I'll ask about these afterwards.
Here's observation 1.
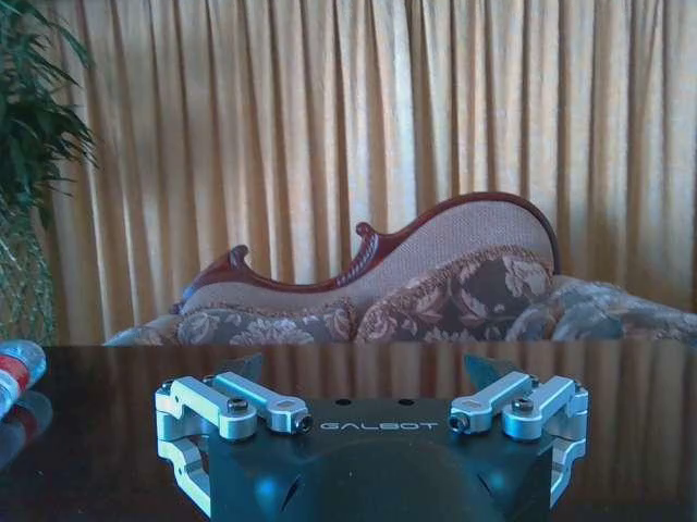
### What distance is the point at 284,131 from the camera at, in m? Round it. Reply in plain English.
About 2.4m from the camera.

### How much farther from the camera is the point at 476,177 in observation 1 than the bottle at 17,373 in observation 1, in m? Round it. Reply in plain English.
1.8m farther.

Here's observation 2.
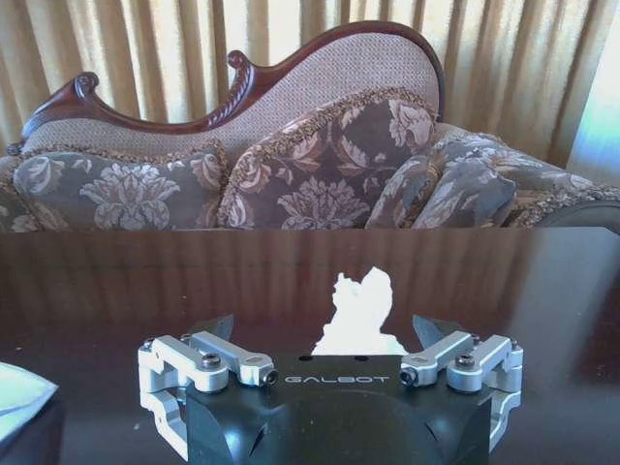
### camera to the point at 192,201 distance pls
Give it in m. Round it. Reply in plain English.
It's 1.3m away.

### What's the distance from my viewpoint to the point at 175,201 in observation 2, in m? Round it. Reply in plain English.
Approximately 1.3m.

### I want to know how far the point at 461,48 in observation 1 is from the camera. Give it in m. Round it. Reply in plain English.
It's 2.3m away.

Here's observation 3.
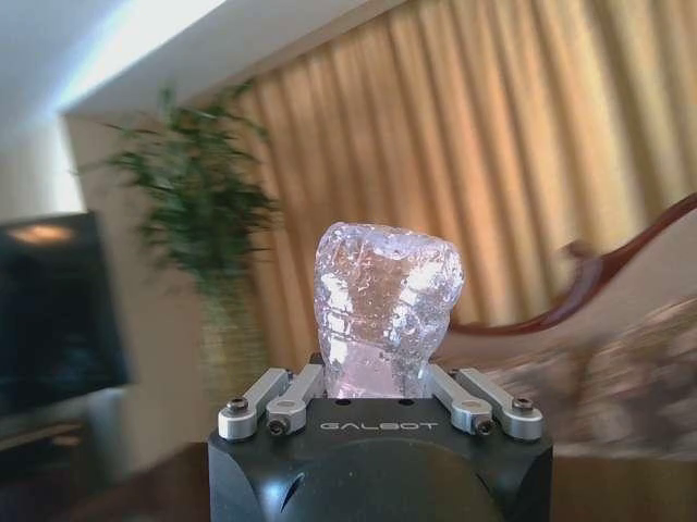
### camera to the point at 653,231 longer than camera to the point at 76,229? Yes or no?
No

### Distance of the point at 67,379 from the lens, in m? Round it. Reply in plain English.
2.1m or so.

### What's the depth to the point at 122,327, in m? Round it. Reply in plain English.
Estimated at 2.2m.

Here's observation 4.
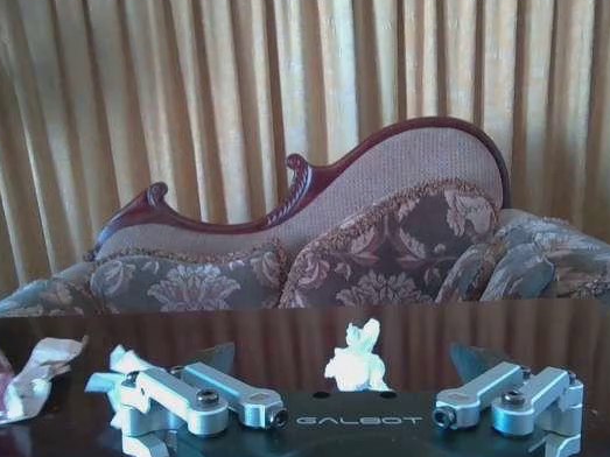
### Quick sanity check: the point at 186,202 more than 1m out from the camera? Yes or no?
Yes

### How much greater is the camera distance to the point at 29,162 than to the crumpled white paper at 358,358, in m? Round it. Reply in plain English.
That's about 2.0m.

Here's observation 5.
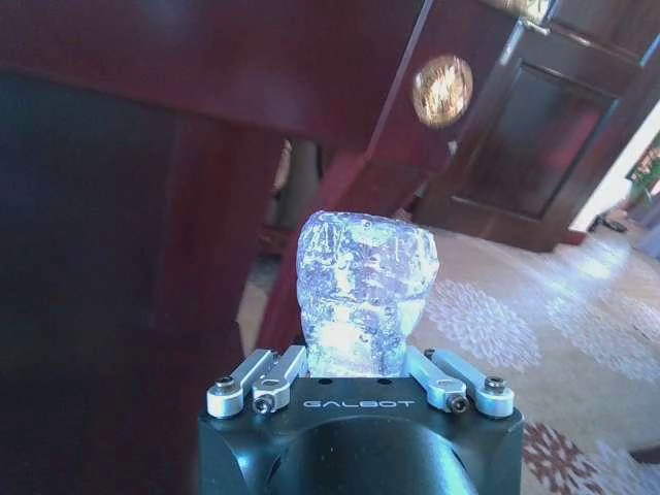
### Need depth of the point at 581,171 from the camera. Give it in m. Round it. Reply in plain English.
The depth is 2.0m.

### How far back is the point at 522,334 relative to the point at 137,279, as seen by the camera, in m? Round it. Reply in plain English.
0.6m more distance.

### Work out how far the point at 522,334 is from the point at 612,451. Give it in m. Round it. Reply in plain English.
Straight line: 0.4m.

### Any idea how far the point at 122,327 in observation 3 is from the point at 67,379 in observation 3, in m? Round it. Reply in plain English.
Just about 0.3m.

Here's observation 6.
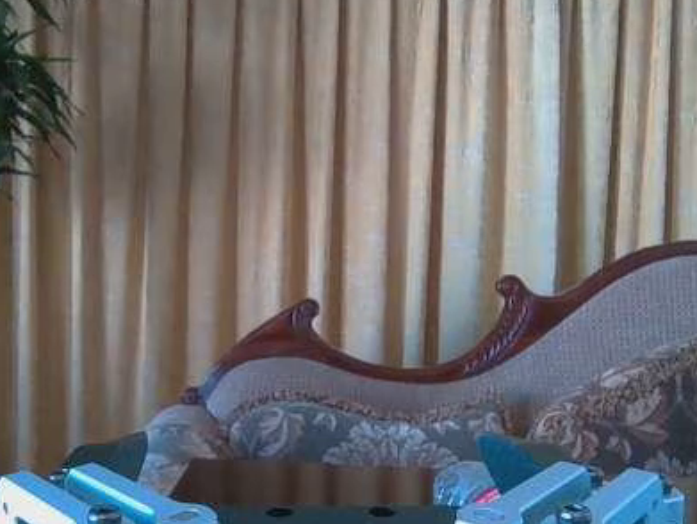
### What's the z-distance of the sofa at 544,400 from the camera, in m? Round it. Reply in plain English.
About 1.9m from the camera.

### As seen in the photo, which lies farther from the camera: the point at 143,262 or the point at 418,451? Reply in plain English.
The point at 143,262 lies farther out.

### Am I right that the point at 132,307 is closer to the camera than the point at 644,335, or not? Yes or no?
No

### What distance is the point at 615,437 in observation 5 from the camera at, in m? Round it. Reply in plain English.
Maybe 1.1m.

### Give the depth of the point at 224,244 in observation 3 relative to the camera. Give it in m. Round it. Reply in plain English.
About 1.9m from the camera.

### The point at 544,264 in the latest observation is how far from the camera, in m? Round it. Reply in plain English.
The camera is 2.5m from the point at 544,264 in the latest observation.

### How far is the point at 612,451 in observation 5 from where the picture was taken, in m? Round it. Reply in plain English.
Somewhere near 1.1m.

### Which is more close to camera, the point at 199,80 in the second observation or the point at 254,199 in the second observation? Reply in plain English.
That's the point at 254,199 in the second observation.

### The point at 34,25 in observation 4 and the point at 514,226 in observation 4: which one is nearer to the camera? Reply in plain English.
The point at 514,226 in observation 4, by the look of it.

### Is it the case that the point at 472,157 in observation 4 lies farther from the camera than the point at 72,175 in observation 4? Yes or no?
No

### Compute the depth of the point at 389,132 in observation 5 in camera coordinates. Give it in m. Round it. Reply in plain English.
Approximately 0.3m.

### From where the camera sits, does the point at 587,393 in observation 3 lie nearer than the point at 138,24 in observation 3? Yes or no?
Yes

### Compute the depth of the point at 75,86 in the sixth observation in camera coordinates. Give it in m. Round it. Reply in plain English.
Somewhere near 2.4m.

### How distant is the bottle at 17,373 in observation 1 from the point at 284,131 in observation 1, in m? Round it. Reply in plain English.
approx 2.1m

